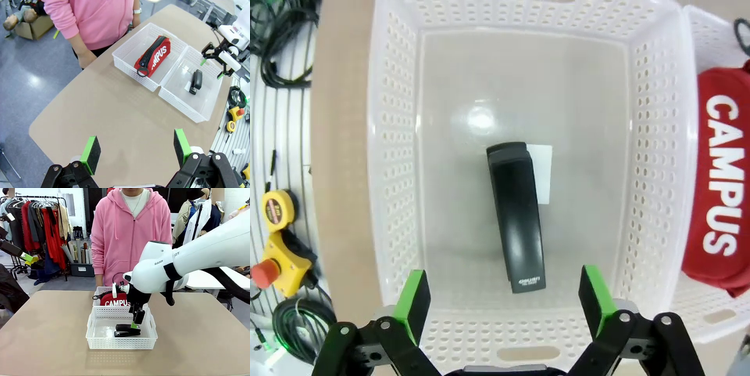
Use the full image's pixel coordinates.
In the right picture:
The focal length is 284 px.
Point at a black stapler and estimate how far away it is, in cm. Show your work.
Position in the image: (516, 227)
Edge pixels: (497, 220), (538, 213)
Size in the image = sqrt((538 - 497)^2 + (220 - 213)^2) = 42 px
Real size: about 2.9 cm
Depth = focal length * real size / size in the image = 284 * 2.9 / 42 = 19.6 cm
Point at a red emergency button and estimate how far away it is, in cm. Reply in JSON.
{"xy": [277, 263], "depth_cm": 32.5}
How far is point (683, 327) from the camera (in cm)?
8.1
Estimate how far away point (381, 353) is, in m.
0.087
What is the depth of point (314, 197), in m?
0.236
